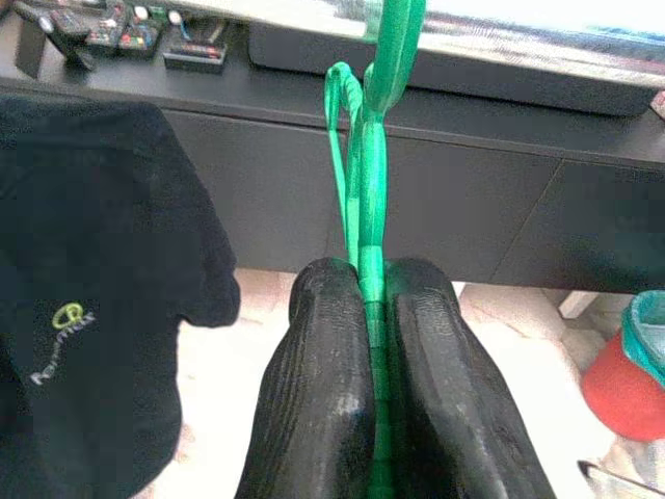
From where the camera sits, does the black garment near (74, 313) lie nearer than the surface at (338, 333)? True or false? False
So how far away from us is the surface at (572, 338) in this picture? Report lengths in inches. Maybe 44.3 inches.
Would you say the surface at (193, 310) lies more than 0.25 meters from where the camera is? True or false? True
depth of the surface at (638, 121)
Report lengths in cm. It's roughly 83.4 centimeters from the lens.
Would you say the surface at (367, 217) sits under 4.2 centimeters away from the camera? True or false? False
